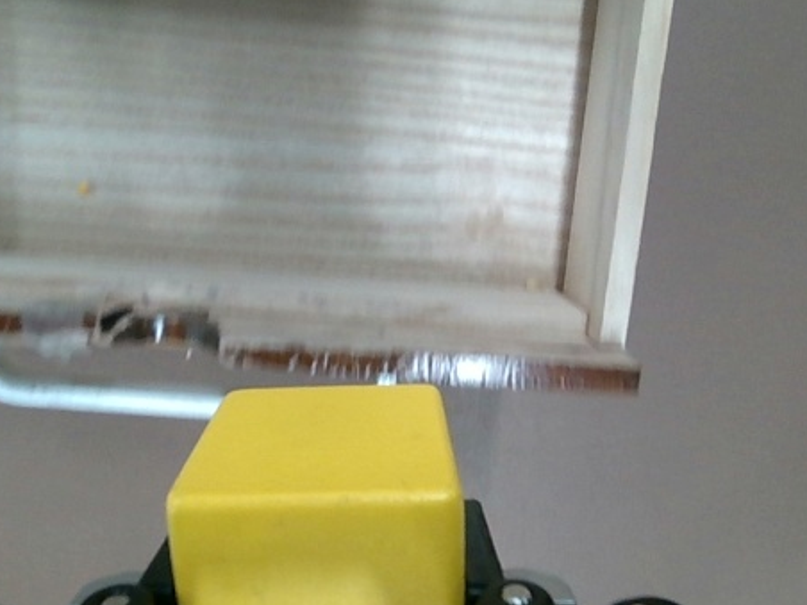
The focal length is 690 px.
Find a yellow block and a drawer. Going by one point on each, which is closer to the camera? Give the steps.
Yellow block: at (316, 538), depth: about 11.7 cm
Drawer: at (316, 107), depth: about 27.6 cm
Depths: 11.7 < 27.6
Closer to the camera: yellow block
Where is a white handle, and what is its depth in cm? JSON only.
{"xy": [193, 404], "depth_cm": 27.3}
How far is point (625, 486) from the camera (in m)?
0.42
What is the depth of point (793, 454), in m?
0.42
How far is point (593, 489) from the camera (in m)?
0.42
